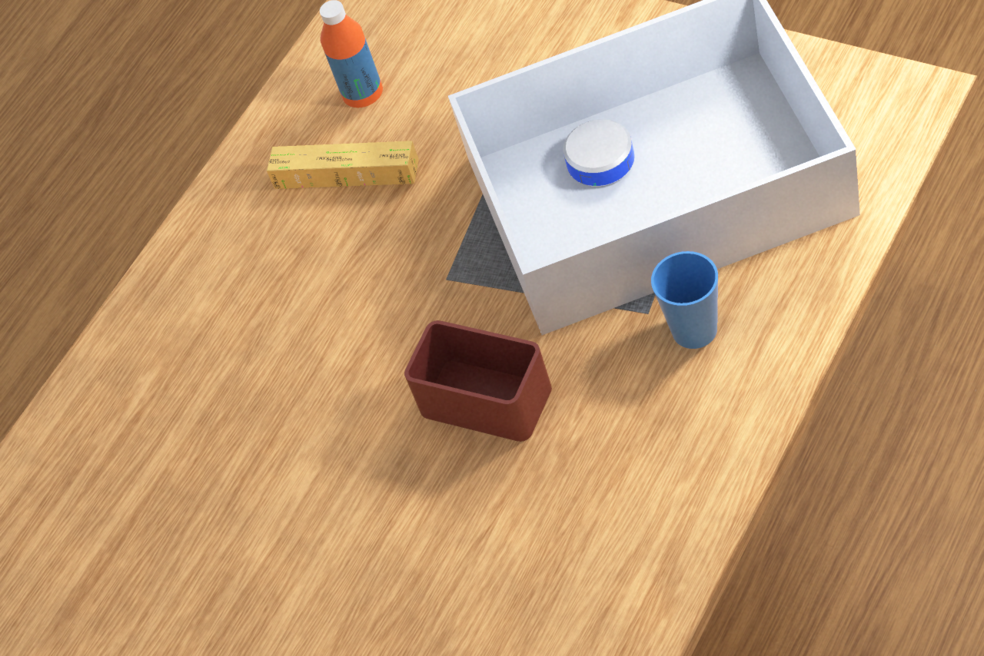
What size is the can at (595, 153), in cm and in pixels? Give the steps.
Real span ≈ 8.4 cm
Edges: (565, 161), (632, 144)
Span in the image = √((632 − 565)² + (161 − 144)²) = 69 px
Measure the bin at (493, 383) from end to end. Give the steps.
Real span ≈ 16.3 cm
Edges: (409, 362), (548, 397)
Span in the image = √((548 − 409)² + (397 − 362)²) = 143 px
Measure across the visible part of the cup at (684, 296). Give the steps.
Real span ≈ 11.1 cm
Edges: (684, 251), (684, 346)
Span in the image = 346 − 251 = 95 px
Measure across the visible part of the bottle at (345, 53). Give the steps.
Real span ≈ 5.5 cm
Edges: (327, 61), (368, 45)
Span in the image = √((368 − 327)² + (61 − 45)²) = 44 px
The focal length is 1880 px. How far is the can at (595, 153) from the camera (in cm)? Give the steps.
Depth = focal length × real span ÷ span in the image = 1880 × 8.4 ÷ 69 = 228.9 cm
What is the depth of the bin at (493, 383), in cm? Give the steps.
Depth = focal length × real span ÷ span in the image = 1880 × 16.3 ÷ 143 = 214.3 cm
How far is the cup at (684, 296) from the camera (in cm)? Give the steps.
Depth = focal length × real span ÷ span in the image = 1880 × 11.1 ÷ 95 = 219.7 cm
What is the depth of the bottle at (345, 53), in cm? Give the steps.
Depth = focal length × real span ÷ span in the image = 1880 × 5.5 ÷ 44 = 235.0 cm
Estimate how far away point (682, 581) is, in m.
1.983
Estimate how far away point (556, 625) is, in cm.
198.3
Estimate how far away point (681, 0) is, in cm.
342.6
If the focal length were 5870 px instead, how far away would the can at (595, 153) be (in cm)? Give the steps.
Depth = focal length × real span ÷ span in the image = 5870 × 8.4 ÷ 69 = 714.6 cm
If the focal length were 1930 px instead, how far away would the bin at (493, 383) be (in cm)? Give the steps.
Depth = focal length × real span ÷ span in the image = 1930 × 16.3 ÷ 143 = 220.0 cm
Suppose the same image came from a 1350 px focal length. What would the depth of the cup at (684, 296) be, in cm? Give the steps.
Depth = focal length × real span ÷ span in the image = 1350 × 11.1 ÷ 95 = 157.7 cm
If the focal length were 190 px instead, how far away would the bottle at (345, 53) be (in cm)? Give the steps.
Depth = focal length × real span ÷ span in the image = 190 × 5.5 ÷ 44 = 23.8 cm
